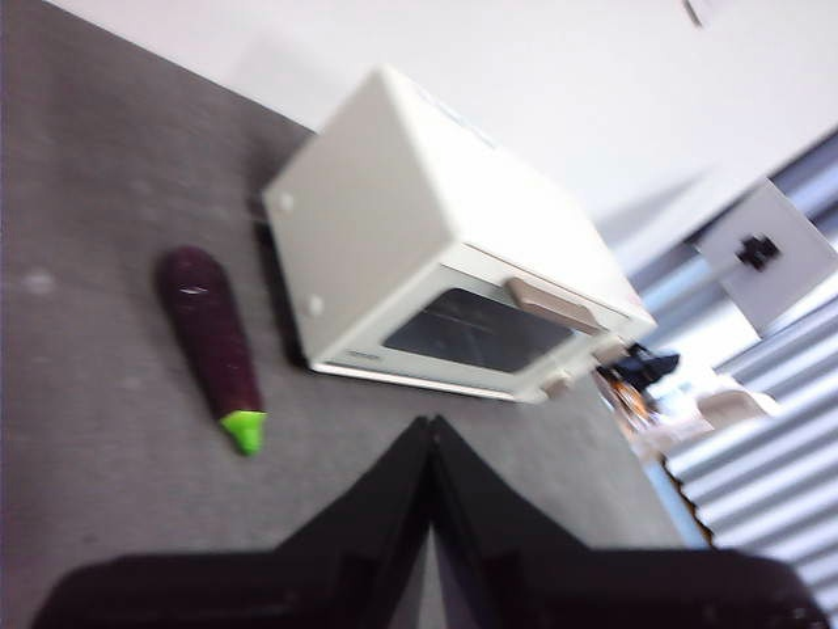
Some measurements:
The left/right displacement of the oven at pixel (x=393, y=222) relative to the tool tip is 1.1 inches to the left.
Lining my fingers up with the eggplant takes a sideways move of 6.1 inches to the left.
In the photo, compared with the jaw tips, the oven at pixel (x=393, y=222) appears higher.
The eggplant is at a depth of 16.6 inches.
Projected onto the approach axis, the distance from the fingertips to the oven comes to 13.2 inches.
